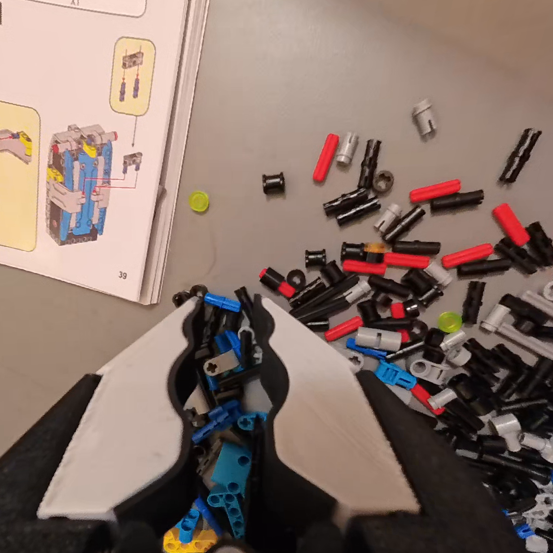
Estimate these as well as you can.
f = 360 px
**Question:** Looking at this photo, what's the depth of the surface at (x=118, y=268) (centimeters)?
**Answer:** 15.3 centimeters

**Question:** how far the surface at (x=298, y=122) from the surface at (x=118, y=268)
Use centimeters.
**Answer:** 9.2 centimeters

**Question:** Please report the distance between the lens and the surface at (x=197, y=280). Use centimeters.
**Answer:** 15.9 centimeters

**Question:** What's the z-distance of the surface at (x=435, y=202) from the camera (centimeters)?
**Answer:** 14.4 centimeters

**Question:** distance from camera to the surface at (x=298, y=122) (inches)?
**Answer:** 5.9 inches

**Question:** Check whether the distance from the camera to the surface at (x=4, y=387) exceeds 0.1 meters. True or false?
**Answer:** True

